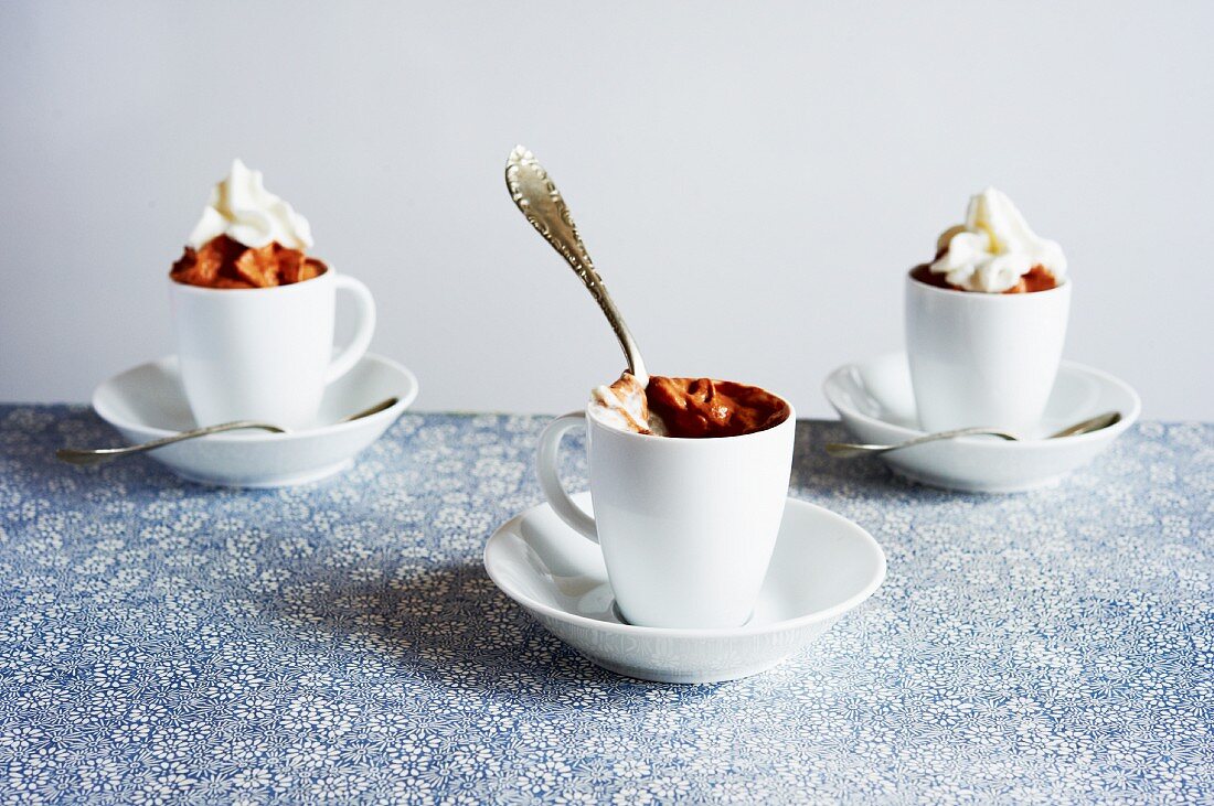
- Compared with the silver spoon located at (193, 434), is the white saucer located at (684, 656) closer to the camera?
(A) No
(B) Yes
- B
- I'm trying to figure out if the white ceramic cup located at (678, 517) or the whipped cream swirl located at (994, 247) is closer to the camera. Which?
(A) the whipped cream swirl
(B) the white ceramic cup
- B
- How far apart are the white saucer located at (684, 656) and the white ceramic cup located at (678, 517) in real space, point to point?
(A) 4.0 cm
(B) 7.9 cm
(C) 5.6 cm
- A
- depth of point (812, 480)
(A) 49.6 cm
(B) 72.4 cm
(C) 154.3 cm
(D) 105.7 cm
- B
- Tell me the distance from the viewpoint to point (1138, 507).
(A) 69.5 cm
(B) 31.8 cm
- A
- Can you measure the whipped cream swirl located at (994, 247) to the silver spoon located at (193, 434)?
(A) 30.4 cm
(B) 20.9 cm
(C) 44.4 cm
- A
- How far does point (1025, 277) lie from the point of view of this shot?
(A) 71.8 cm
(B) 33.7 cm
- A
